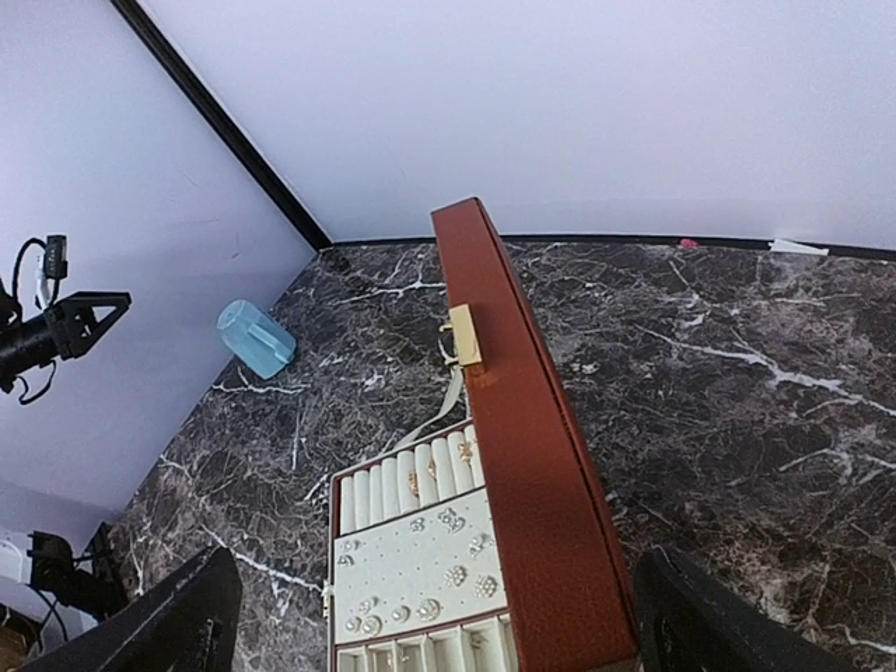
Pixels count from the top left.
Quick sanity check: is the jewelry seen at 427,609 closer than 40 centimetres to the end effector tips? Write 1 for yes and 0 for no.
1
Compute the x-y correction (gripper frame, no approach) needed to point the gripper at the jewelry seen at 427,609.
left by 0.6 centimetres, then down by 19.2 centimetres
